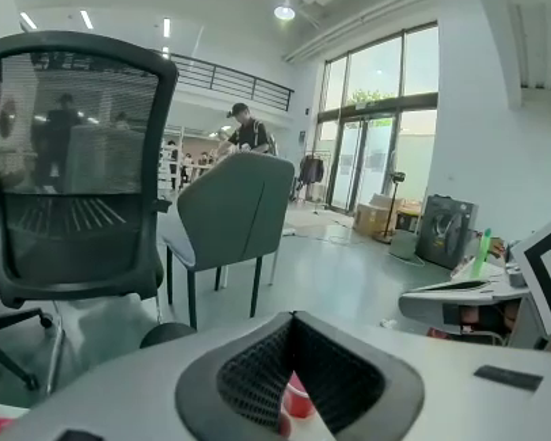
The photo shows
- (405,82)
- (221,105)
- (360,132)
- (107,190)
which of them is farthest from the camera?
(221,105)

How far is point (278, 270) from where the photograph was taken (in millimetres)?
1575

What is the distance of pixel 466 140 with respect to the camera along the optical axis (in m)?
2.145

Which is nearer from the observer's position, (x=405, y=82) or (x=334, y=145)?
(x=405, y=82)

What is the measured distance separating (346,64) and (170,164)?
16.209 feet

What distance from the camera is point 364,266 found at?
1.863 m

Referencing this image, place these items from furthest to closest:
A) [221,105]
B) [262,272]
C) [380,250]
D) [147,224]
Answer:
[221,105]
[380,250]
[262,272]
[147,224]

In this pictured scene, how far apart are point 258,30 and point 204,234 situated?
235.50 inches

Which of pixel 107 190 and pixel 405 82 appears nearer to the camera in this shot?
pixel 107 190

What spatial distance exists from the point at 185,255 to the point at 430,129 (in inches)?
161.01

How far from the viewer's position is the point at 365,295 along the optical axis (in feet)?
4.474

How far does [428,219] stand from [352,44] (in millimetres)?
4468

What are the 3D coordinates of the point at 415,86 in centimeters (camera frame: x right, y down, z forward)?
(258.0, -249.3, 287.7)

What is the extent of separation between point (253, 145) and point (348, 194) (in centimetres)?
292.5

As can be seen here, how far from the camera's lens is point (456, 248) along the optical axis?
1.910m

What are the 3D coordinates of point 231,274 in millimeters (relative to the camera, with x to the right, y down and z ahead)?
(-311, 382, 1403)

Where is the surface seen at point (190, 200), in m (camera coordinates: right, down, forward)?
(-0.246, -0.058, 0.570)

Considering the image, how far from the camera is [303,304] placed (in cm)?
118.9

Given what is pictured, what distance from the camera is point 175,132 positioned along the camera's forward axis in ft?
14.423

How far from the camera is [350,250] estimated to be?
2285mm

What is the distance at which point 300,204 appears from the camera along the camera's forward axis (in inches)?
193.11

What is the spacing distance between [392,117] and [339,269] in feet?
11.310
